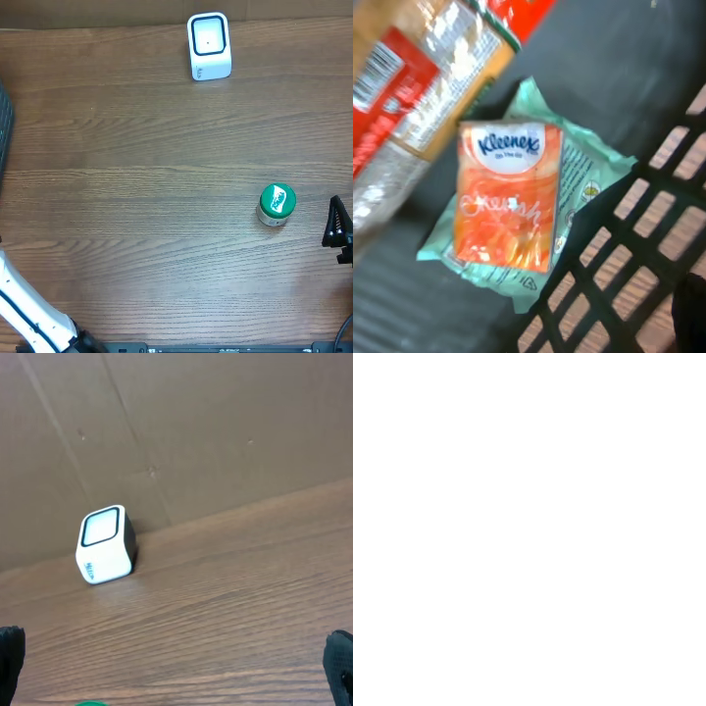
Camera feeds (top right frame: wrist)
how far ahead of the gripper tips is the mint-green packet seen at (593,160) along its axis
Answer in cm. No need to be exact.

About 10cm

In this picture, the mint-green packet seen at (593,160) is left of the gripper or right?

Right

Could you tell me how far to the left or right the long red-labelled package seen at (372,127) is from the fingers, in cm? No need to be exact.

Left by 6cm

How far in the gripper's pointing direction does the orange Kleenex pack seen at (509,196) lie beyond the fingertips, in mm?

About 69mm

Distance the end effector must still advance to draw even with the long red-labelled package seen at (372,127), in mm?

About 82mm

